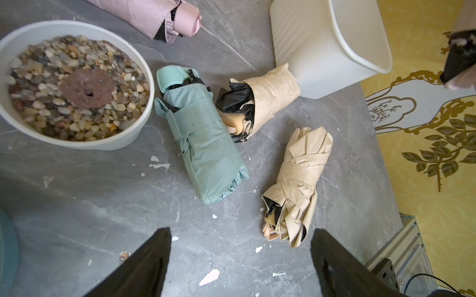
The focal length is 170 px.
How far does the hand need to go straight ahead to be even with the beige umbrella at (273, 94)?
~0.194 metres
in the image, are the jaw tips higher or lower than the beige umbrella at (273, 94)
lower
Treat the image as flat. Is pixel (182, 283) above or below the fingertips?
below
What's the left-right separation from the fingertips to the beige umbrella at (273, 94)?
0.052 metres right
